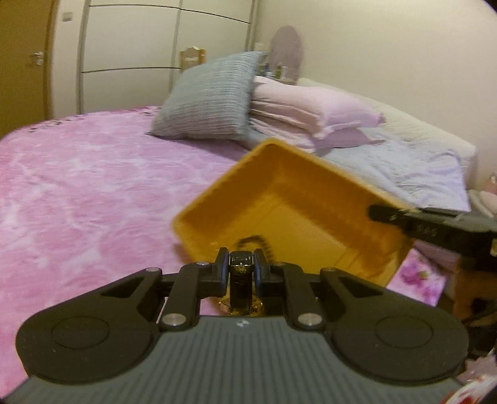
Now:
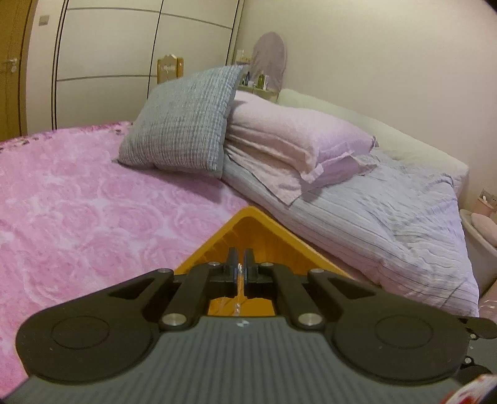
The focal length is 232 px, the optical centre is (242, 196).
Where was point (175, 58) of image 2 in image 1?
[197, 50]
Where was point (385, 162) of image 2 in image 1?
[393, 139]
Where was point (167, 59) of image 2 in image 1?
[190, 51]
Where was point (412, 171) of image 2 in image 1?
[420, 147]
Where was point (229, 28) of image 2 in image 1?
[246, 22]
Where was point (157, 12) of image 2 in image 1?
[178, 8]
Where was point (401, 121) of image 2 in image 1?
[411, 106]
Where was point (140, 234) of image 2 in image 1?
[176, 181]
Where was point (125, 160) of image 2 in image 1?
[158, 131]
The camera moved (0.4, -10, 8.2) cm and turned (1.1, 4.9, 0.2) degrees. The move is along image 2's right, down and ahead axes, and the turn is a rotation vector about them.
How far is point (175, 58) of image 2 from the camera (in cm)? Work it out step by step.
Match in image 1: (197, 50)
Lens distortion: too large to triangulate
Depth by eye: about 129.6 cm
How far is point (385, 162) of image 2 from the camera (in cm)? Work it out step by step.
Match in image 1: (393, 139)
Lens distortion: too large to triangulate
Depth by eye: about 88.2 cm
